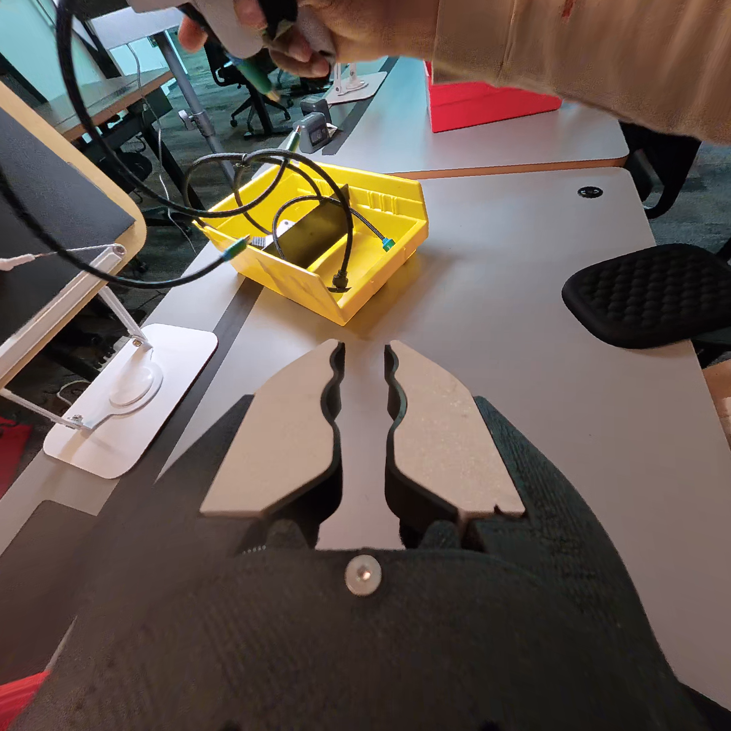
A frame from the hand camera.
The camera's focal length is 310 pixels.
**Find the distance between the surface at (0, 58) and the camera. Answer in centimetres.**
158.4

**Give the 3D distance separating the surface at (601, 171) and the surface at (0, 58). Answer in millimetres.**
2815

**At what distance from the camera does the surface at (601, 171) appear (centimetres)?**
52.3

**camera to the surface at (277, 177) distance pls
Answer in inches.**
15.7

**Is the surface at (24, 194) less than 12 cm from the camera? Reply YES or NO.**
NO.

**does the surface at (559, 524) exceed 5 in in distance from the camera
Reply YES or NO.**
NO.

